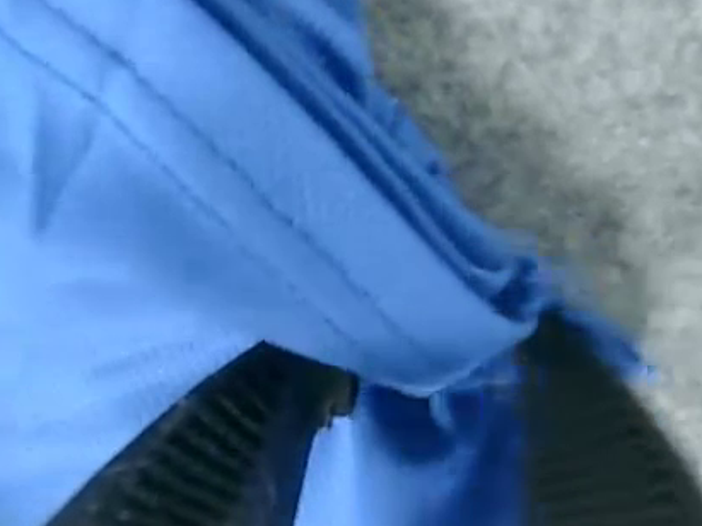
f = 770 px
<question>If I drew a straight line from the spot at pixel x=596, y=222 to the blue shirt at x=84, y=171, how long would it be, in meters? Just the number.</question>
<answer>0.073</answer>
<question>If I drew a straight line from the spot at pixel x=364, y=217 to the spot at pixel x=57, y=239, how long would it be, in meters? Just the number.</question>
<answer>0.047</answer>
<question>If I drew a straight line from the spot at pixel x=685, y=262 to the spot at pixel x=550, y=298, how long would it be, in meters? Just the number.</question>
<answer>0.019</answer>
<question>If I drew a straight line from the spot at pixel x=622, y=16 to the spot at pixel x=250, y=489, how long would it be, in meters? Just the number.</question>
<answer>0.073</answer>
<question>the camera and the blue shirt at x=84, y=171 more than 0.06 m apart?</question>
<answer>Yes.</answer>
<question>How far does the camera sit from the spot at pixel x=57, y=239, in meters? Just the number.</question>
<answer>0.119</answer>
